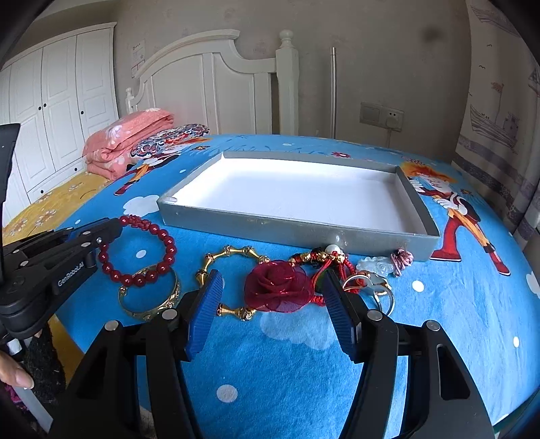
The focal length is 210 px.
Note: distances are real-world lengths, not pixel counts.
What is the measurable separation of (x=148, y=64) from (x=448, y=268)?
1.725 metres

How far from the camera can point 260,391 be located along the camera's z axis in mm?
92

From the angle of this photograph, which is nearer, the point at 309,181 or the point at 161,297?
the point at 161,297

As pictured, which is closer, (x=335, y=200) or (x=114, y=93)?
(x=335, y=200)

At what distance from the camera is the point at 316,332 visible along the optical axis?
0.404ft

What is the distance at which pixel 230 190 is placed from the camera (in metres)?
0.276

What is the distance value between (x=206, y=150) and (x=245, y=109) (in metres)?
0.558

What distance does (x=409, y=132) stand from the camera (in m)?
0.622

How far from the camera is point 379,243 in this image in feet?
0.532

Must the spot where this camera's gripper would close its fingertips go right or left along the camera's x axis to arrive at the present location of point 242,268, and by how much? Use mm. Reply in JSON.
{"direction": "left", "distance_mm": 26}

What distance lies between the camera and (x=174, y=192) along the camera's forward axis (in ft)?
0.765

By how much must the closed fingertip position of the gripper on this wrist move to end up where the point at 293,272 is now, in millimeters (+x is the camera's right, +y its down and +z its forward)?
(13, -5, 3)

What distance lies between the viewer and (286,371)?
0.103m

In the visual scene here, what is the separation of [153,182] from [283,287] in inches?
12.85

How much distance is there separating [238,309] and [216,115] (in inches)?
42.17

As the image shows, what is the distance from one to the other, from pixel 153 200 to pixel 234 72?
33.07 inches

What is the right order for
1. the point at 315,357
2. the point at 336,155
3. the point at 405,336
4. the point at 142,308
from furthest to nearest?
the point at 336,155 → the point at 142,308 → the point at 315,357 → the point at 405,336

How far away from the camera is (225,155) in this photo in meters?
0.336

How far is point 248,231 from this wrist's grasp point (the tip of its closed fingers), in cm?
7.3

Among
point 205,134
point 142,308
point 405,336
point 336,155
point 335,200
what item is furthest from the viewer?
point 205,134

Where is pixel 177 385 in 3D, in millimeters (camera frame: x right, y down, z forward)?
(-24, 42, 38)

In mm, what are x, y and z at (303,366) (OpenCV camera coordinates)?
(20, 87, 104)

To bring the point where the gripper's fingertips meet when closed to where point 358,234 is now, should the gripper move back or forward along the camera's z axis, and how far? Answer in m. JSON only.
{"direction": "forward", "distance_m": 0.033}

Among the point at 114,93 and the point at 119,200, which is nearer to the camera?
the point at 119,200

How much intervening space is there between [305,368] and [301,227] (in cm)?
11.0

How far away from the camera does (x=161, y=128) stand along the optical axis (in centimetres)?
104.9

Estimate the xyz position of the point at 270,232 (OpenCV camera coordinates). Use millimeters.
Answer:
(-1, 8, 186)
